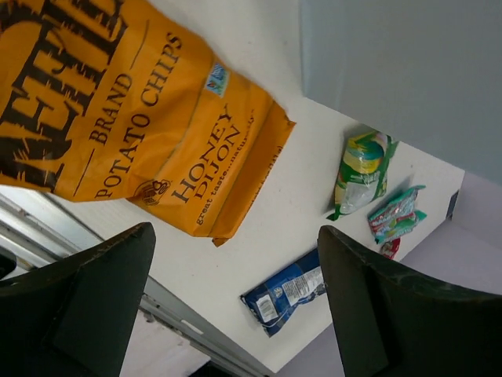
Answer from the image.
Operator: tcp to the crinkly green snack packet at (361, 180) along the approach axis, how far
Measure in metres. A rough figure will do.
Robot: 0.22 metres.
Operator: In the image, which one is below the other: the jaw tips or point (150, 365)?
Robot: Point (150, 365).
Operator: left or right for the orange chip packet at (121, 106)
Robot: Left.
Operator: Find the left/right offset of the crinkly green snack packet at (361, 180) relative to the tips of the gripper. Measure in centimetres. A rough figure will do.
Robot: 18 centimetres right.
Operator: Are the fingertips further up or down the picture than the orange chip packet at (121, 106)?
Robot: Down.
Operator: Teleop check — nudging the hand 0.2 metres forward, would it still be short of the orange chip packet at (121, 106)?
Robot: No.
